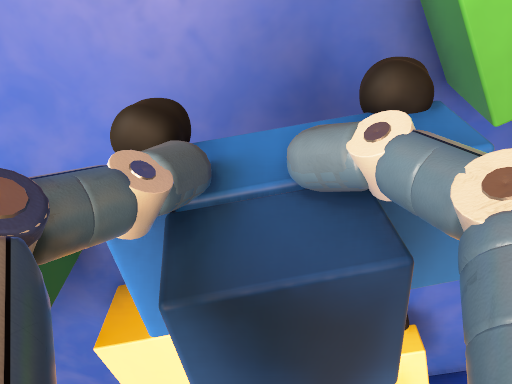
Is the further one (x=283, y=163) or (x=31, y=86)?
(x=31, y=86)

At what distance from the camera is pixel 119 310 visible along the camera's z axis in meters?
0.361

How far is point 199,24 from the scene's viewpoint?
261 mm

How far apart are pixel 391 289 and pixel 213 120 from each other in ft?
0.721

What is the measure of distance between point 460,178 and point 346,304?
4.1 cm

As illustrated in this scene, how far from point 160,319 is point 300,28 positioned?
0.196 meters

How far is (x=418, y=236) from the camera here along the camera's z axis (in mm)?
140

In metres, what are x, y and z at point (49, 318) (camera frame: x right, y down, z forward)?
(-0.032, 0.020, 0.065)

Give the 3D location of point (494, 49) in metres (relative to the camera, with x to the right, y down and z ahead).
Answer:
(0.113, -0.068, 0.198)

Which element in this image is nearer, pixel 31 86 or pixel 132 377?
pixel 31 86

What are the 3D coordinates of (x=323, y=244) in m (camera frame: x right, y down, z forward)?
(0.017, 0.013, 0.102)

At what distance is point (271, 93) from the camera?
0.285 meters

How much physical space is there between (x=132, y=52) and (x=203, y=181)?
18.8 cm

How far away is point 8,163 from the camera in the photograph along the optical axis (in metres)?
0.319

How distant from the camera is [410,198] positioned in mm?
87

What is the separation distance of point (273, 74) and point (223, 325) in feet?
0.691

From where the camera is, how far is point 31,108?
0.964 feet

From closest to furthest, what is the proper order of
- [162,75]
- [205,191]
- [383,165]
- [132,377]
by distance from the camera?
[383,165] < [205,191] < [162,75] < [132,377]

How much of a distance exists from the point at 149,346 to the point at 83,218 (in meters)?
0.276

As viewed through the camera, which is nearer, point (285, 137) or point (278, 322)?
point (278, 322)

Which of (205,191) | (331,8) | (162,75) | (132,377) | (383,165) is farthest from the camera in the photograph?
(132,377)

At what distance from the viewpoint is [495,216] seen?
6.7 cm

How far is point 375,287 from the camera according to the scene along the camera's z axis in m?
0.098
